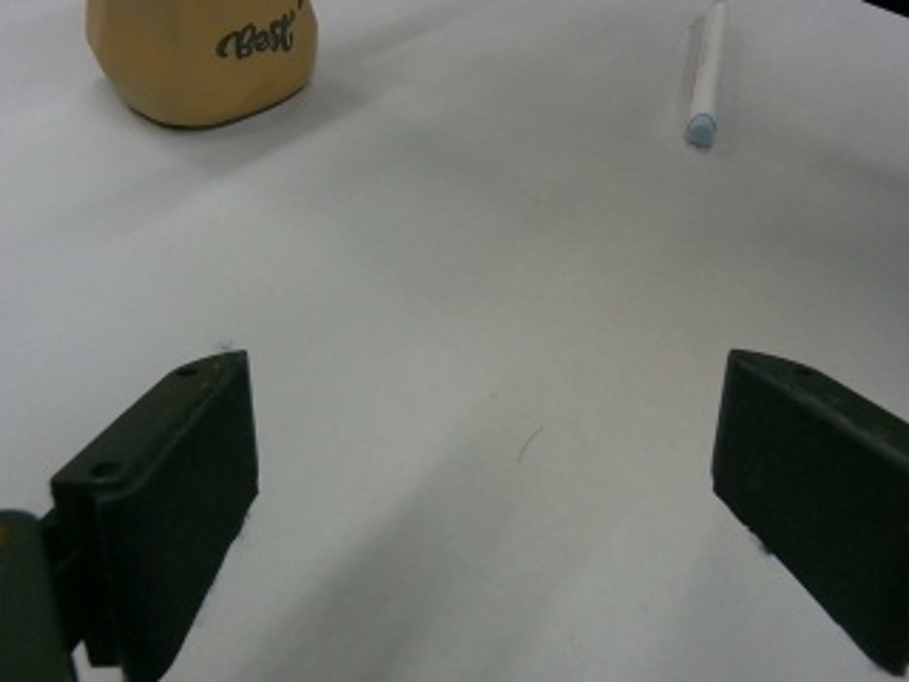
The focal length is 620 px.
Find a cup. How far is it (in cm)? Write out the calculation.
Pixel: (203, 55)
Opposite edges: (100, 63), (313, 63)
Size in pixels = 313 - 100 = 213 px
True size ≈ 7.8 cm
Depth = focal length × true size / size in pixels = 620 × 7.8 / 213 = 22.7 cm
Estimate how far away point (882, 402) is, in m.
0.198
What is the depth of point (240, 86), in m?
0.226
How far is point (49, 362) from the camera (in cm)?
16.4
